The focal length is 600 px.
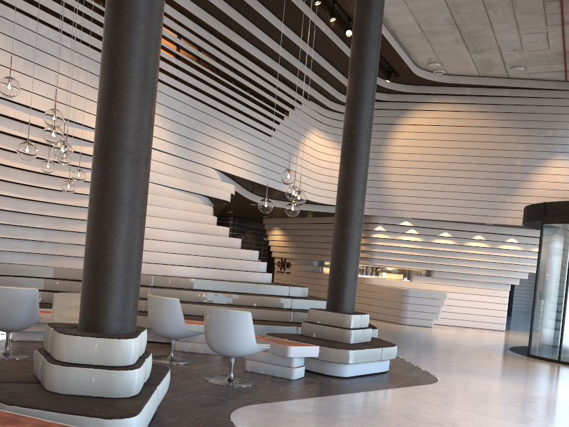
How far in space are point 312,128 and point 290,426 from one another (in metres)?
11.1

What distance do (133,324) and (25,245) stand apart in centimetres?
519

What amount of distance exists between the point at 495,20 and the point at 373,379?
7899 mm

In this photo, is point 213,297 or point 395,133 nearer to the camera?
point 213,297

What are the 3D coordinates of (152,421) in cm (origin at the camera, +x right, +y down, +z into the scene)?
(-98, 154, 432)

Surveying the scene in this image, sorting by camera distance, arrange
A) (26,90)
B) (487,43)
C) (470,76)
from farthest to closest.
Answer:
(470,76)
(487,43)
(26,90)

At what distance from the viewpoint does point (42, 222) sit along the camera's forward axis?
831 cm

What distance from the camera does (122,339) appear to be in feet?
11.8

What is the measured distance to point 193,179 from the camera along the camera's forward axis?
10591mm

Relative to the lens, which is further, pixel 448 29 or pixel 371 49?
pixel 448 29

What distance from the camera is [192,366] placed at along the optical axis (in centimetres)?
670

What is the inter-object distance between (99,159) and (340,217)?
4.42 m

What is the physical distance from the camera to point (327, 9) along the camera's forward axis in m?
11.4

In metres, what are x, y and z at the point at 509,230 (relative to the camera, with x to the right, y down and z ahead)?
(5.71, 0.45, 15.66)

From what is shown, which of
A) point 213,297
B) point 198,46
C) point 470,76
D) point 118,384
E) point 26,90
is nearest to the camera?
point 118,384

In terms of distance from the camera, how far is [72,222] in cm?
856

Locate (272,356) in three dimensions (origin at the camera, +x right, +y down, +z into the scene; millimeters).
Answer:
(-132, 1605, 6648)

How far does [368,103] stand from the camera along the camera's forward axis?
791cm

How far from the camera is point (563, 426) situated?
18.0 ft

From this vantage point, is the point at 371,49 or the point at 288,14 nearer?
the point at 371,49

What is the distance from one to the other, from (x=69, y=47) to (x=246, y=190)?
6541mm

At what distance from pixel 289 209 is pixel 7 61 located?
12.2ft

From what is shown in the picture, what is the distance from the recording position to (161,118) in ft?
32.0
